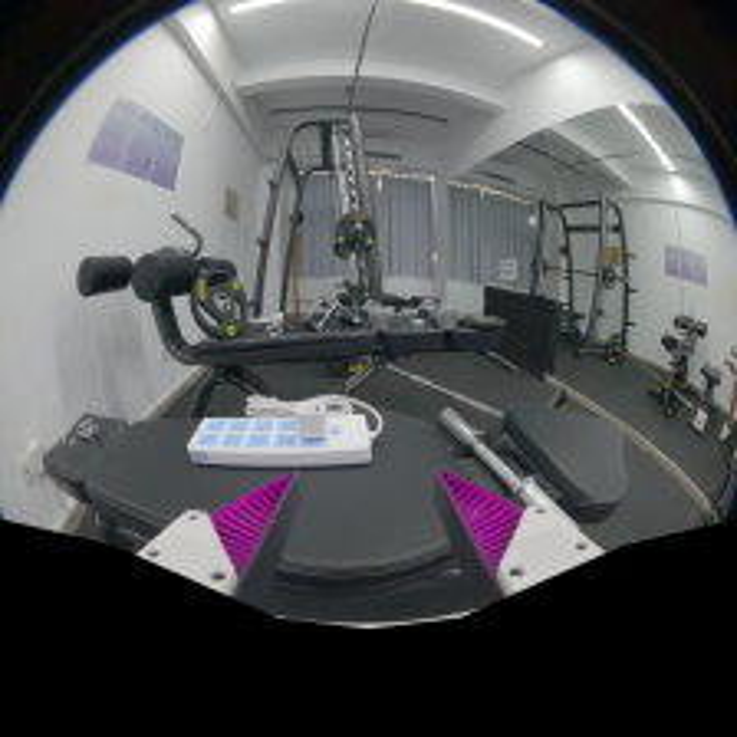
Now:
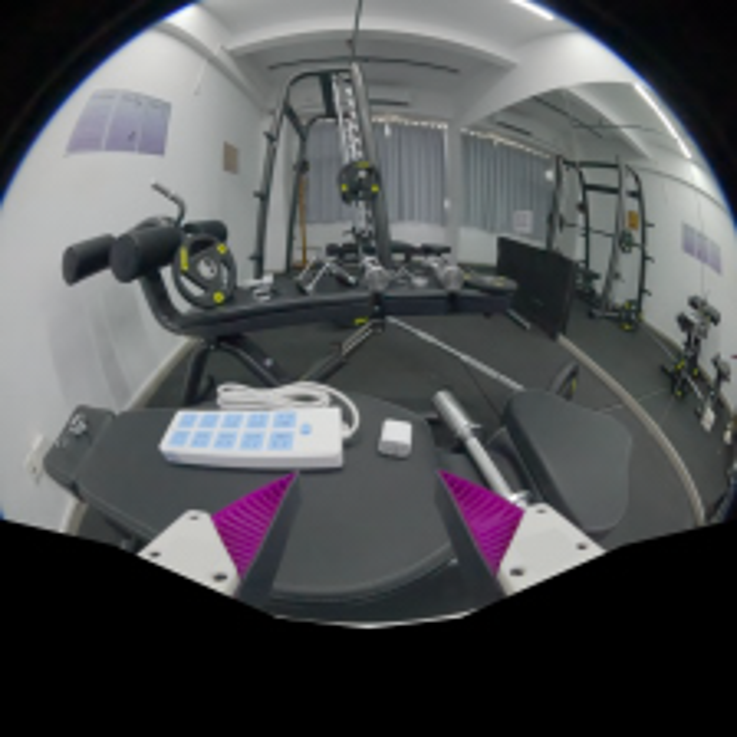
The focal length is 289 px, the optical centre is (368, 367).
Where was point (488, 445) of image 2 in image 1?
[494, 448]
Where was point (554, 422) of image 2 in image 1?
[550, 425]
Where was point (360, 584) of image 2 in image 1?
[403, 555]
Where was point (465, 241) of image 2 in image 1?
[452, 293]
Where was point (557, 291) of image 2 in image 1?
[543, 332]
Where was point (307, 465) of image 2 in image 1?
[335, 462]
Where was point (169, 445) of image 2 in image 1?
[198, 446]
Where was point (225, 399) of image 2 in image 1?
[253, 408]
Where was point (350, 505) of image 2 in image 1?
[382, 492]
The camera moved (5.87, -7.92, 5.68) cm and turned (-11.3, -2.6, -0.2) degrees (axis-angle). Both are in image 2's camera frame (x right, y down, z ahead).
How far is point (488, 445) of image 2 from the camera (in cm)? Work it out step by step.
Same point in image 1: (494, 448)
Lens distortion: too large to triangulate
Depth by eye ~ 48.8 cm
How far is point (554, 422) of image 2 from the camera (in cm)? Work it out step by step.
Same point in image 1: (550, 425)
Lens distortion: too large to triangulate
Depth by eye ~ 44.6 cm
